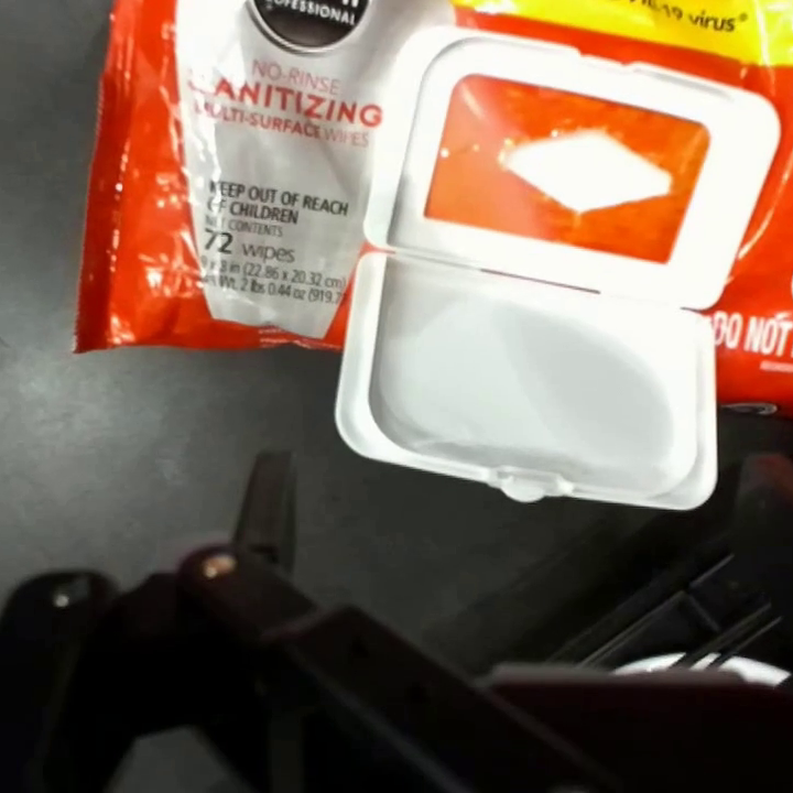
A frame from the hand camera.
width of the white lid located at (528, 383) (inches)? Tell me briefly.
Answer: 4.1 in, roughly.
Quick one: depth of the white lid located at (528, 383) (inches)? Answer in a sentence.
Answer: It's 9.1 in away.
